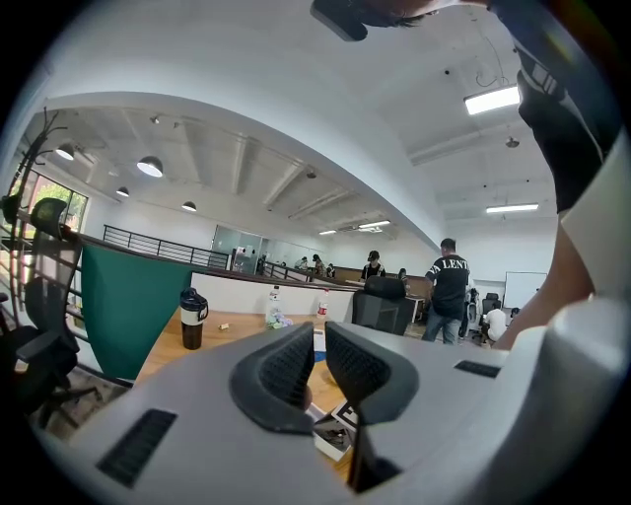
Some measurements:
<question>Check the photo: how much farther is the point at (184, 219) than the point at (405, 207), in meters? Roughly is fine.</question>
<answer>2.4</answer>
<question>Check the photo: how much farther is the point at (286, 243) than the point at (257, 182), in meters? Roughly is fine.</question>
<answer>1.4</answer>
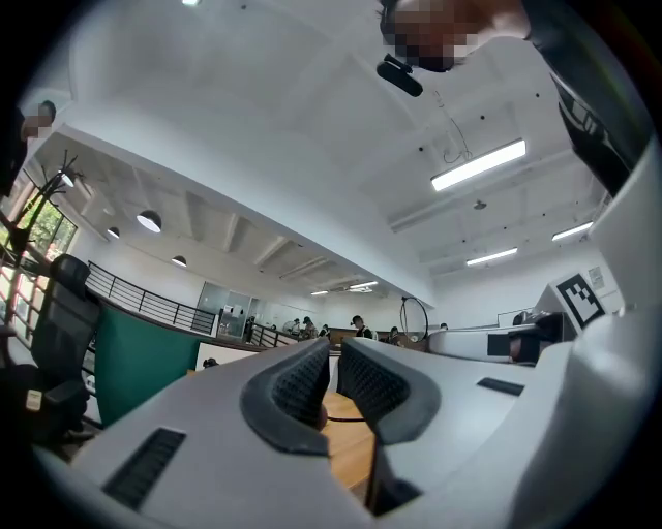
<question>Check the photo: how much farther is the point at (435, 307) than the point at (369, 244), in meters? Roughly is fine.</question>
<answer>1.7</answer>
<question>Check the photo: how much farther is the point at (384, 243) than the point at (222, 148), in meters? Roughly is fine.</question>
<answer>1.6</answer>
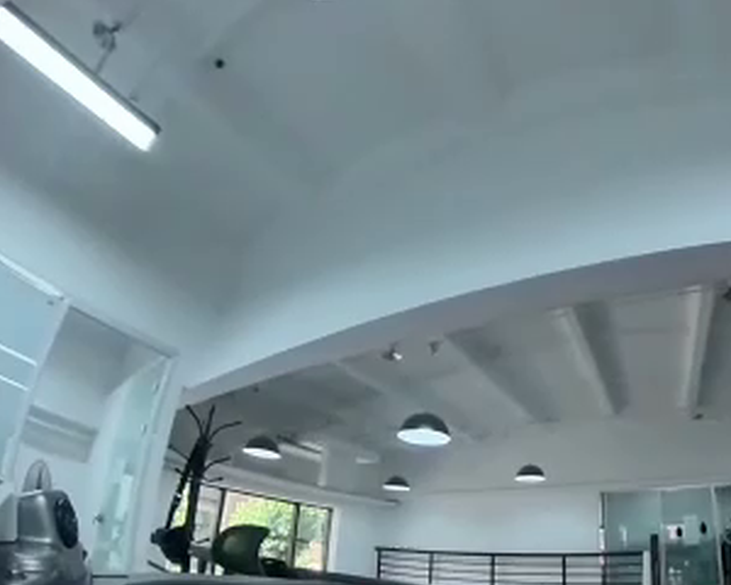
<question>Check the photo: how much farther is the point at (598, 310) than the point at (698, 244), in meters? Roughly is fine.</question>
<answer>2.5</answer>
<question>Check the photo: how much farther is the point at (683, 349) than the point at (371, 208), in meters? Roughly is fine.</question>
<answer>0.8</answer>
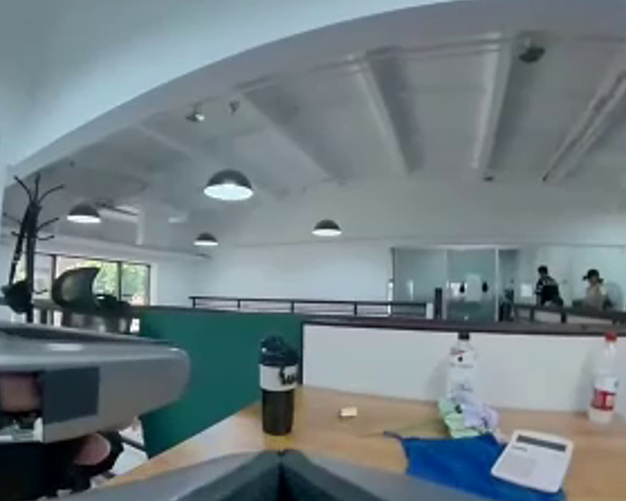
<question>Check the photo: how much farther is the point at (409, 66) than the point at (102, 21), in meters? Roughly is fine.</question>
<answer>1.6</answer>
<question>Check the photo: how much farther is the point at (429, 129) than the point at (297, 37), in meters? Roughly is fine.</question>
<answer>3.5</answer>
